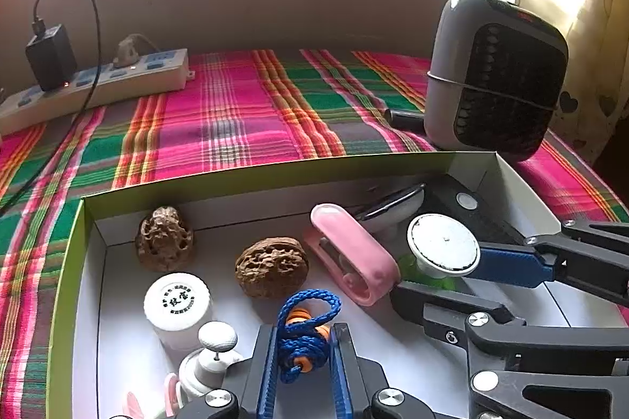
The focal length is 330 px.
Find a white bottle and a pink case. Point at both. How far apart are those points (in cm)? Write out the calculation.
White bottle: pixel (178, 307), depth ~ 11.5 cm
Pink case: pixel (357, 255), depth ~ 13.3 cm
Offset across the image ~ 7.1 cm
Depth offset = 13.3 - 11.5 = 1.8 cm
Distance = sqrt(offset across the image**2 + depth offset**2) = sqrt(7.1**2 + 1.8**2) = 7.3 cm
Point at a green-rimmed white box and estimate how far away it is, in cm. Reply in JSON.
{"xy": [89, 272], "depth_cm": 12.6}
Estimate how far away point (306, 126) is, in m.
0.242
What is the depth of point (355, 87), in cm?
31.3
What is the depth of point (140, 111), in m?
0.255
